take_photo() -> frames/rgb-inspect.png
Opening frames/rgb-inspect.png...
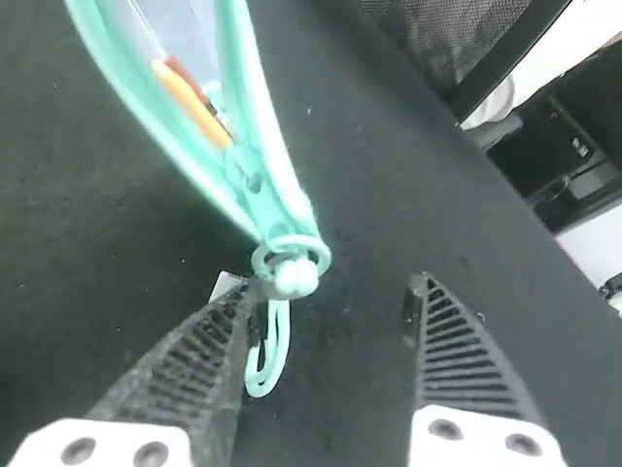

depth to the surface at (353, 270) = 314 mm.
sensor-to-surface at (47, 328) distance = 217 mm.
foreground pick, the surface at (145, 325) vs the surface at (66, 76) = The surface at (145, 325).
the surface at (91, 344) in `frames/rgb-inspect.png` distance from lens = 222 mm.
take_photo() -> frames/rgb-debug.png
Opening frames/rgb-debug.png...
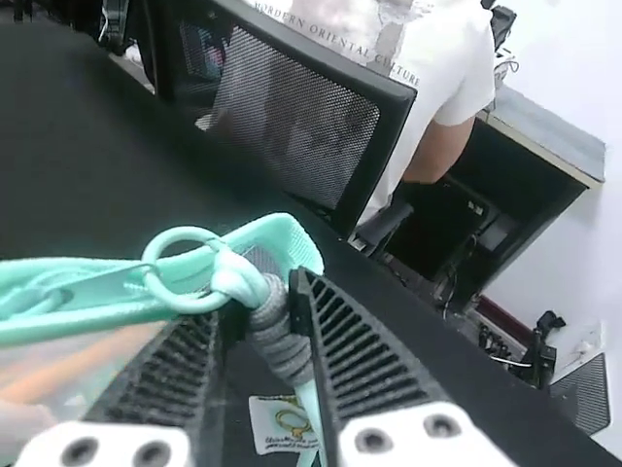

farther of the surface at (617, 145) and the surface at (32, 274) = The surface at (617, 145).
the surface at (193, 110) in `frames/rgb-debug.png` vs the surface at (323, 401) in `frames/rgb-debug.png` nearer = The surface at (323, 401) in `frames/rgb-debug.png`.
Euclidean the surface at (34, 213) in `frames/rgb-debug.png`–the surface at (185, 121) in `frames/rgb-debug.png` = 240 mm.
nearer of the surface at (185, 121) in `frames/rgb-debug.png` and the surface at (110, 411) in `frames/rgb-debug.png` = The surface at (110, 411) in `frames/rgb-debug.png`.
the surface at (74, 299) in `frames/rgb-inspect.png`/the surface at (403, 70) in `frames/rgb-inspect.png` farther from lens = The surface at (403, 70) in `frames/rgb-inspect.png`.
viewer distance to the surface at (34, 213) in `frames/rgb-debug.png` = 368 mm.
